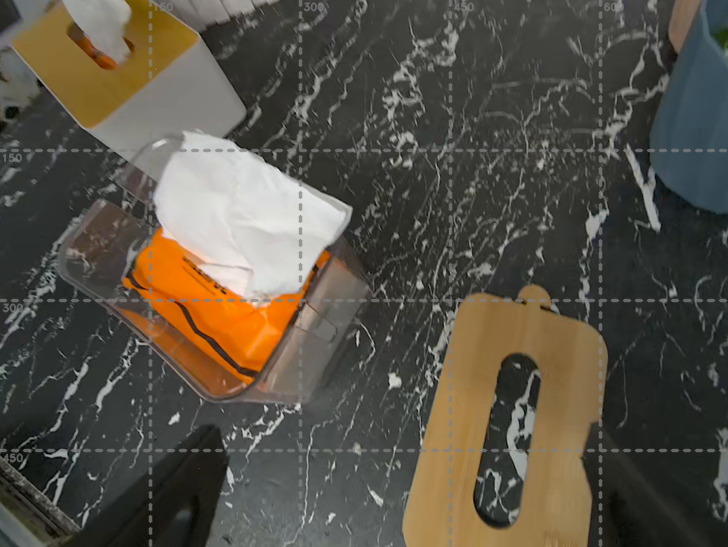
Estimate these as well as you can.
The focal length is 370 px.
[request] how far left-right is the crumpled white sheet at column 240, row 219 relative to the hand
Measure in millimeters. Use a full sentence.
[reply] With respect to the gripper tips, the lateral displacement of the crumpled white sheet at column 240, row 219 is 109 mm left.
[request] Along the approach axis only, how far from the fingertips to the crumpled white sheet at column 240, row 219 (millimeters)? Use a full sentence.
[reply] Along the gripper's pointing direction, the crumpled white sheet at column 240, row 219 lies ahead of the fingertips by 156 mm.
